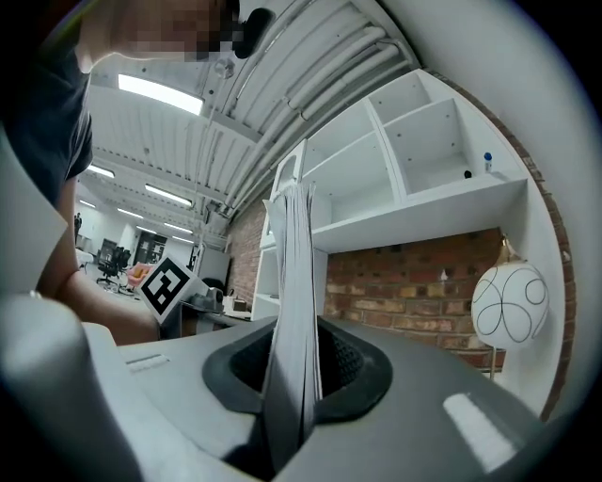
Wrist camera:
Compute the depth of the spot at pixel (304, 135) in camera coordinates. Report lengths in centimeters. 127.1 cm.
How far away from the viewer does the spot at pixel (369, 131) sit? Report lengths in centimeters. 61.3 cm.
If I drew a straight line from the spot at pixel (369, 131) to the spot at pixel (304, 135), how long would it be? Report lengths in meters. 0.902 m.
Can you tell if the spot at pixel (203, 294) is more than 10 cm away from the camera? Yep.
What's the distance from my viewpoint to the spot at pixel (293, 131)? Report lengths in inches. 48.1 in.
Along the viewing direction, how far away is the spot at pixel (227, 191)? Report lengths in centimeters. 301.0 cm.
